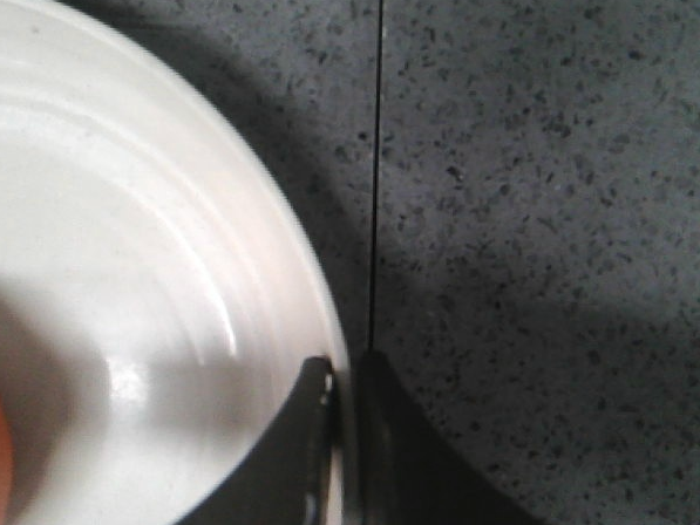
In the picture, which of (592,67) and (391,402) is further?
(592,67)

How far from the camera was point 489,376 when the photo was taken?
144 millimetres

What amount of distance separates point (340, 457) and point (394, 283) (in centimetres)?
4.9

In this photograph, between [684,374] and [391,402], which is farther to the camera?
[684,374]

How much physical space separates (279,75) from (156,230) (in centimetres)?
4.9

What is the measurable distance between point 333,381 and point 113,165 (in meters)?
0.074

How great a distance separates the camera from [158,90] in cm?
12.0

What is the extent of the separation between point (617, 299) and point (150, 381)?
11.4 centimetres

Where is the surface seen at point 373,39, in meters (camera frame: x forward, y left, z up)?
(0.142, -0.006, 0.055)

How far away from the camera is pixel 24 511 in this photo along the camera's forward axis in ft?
0.457

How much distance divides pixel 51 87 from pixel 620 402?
0.153 metres

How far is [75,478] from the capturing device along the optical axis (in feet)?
0.455

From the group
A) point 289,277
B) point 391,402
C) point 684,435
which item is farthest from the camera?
point 684,435

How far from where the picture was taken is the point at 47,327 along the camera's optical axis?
0.451ft

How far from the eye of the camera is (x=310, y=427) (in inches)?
3.40

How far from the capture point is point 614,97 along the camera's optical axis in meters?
0.140

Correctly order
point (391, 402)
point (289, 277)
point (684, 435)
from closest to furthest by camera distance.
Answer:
point (391, 402), point (289, 277), point (684, 435)

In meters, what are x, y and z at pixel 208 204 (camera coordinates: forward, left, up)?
(0.129, 0.032, 0.013)

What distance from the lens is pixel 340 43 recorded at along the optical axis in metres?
0.142

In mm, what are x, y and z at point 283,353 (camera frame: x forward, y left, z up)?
(130, 15, -20)

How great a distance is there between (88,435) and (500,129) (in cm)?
12.3

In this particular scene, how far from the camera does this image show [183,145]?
12.6 cm
